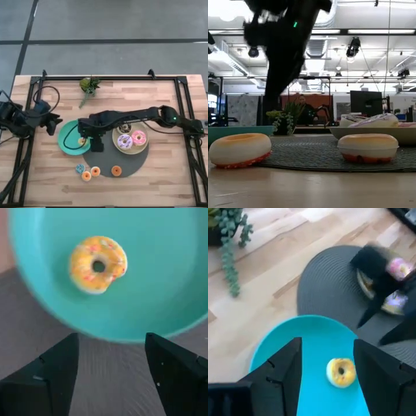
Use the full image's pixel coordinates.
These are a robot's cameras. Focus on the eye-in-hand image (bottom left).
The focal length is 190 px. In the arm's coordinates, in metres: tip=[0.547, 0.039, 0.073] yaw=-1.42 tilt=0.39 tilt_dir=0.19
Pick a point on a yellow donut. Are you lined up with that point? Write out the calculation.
Yellow donut: pixel (97, 264)
Going straight down, the gripper lands at: (112, 335)
Gap right in the picture: about -0.012 m
Gap up in the picture: about 0.058 m
Picture right, in the arm's axes = (cos(yaw), sin(yaw)) = (cos(-1.42), sin(-1.42)) = (0.150, -0.989)
Picture up, in the arm's axes = (-sin(yaw), cos(yaw)) = (0.989, 0.150)
Move = gap right * picture right + gap up * picture up = -0.012 * (0.150, -0.989) + 0.058 * (0.989, 0.150) = (0.056, 0.021) m
Target = tip + move = (0.547, 0.039) + (0.056, 0.021) = (0.603, 0.060) m
Length of the move = sqrt(0.056^2 + 0.021^2) = 0.060 m
Lined up (within 0.02 m)? 0.060 >= 0.02, so no
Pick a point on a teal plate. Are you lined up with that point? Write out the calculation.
Teal plate: pixel (191, 277)
Going straight down, the gripper lands at: (112, 335)
Gap right in the picture: about 0.075 m
Gap up in the picture: about 0.051 m
Picture right, in the arm's axes = (cos(yaw), sin(yaw)) = (cos(-1.42), sin(-1.42)) = (0.150, -0.989)
Picture up, in the arm's axes = (-sin(yaw), cos(yaw)) = (0.989, 0.150)
Move = gap right * picture right + gap up * picture up = 0.075 * (0.150, -0.989) + 0.051 * (0.989, 0.150) = (0.062, -0.067) m
Target = tip + move = (0.547, 0.039) + (0.062, -0.067) = (0.609, -0.028) m
Length of the move = sqrt(0.062^2 + (-0.067)^2) = 0.091 m
Lined up (within 0.02 m)? 0.091 >= 0.02, so no
